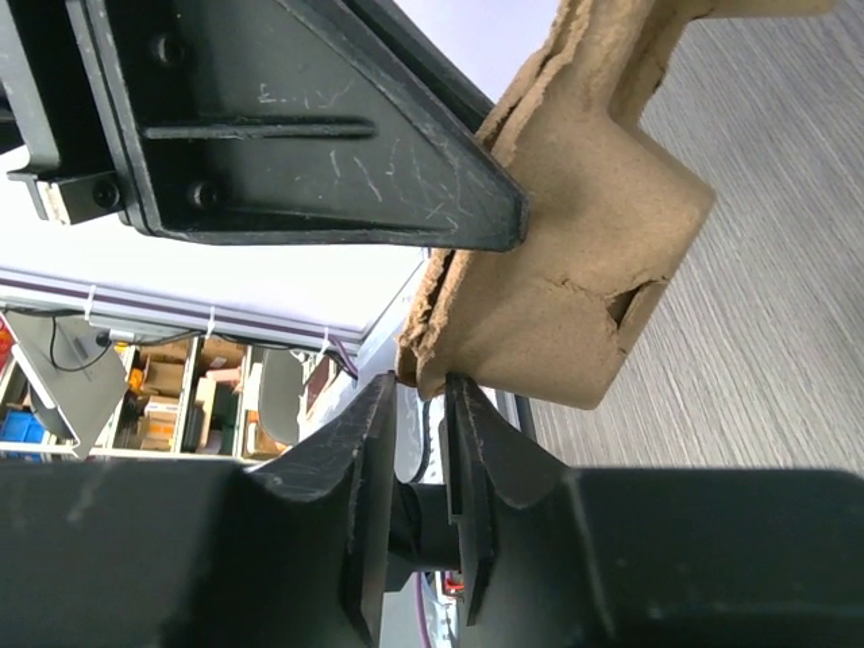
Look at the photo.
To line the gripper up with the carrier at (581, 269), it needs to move 37 millimeters to the right.
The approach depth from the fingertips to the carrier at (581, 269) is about 6 millimeters.
